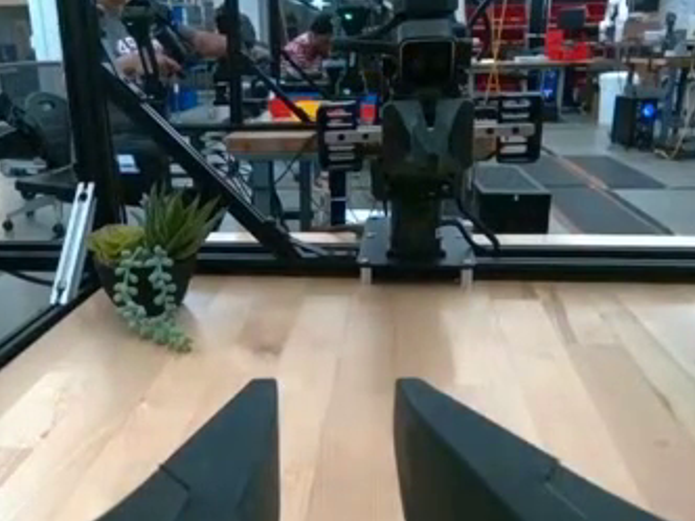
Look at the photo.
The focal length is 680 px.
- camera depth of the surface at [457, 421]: 9.0 cm
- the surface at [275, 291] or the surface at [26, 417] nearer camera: the surface at [26, 417]
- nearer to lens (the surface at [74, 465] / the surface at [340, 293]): the surface at [74, 465]
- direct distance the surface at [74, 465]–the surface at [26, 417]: 8.6 cm
